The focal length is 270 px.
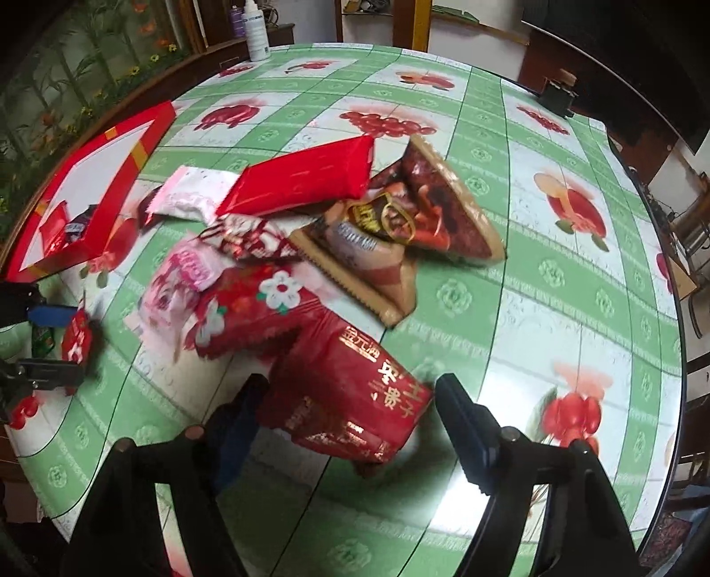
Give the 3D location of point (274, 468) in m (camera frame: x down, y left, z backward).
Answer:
(0.078, 0.037, -0.111)

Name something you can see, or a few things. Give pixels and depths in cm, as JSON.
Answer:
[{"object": "gold-lettered red packet", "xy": [350, 399], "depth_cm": 9.9}]

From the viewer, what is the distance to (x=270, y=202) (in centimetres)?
15.0

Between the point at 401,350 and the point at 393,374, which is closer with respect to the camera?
the point at 393,374

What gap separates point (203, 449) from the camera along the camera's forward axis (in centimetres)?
6.7

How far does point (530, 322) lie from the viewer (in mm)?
136

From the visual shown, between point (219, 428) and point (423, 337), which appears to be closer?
point (219, 428)

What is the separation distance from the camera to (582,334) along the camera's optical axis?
0.428ft

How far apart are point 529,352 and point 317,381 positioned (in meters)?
0.118

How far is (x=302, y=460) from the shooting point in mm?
113

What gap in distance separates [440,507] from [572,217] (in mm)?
242

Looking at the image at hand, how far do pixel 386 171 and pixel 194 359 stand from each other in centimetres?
15.1

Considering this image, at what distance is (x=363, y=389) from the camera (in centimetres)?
10.0

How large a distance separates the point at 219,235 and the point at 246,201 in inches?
1.31

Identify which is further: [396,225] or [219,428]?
[396,225]

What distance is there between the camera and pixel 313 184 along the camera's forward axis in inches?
5.56

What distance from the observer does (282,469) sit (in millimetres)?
110

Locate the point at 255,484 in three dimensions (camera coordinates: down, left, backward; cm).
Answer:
(8.8, 4.7, -10.7)
